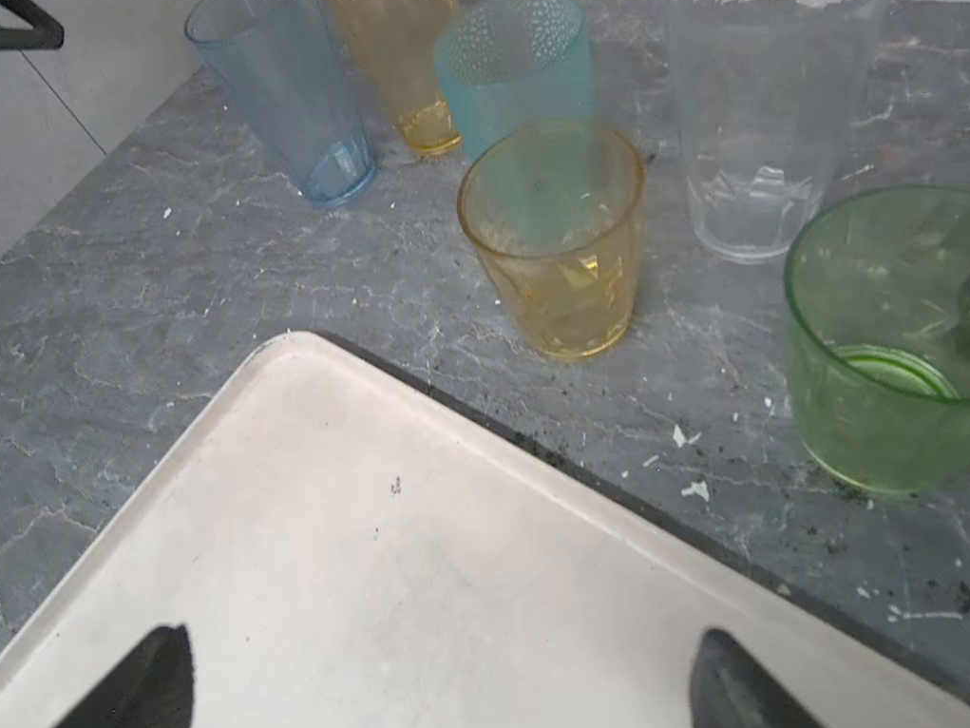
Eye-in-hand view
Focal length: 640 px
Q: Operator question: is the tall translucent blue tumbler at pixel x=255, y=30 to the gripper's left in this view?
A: Yes
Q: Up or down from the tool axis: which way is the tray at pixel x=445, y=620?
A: down
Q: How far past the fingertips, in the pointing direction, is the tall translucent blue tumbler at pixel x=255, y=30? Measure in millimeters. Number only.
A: 330
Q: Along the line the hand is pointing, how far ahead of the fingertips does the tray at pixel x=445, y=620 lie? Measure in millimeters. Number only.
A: 125
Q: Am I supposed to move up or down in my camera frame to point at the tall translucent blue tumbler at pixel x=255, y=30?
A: up
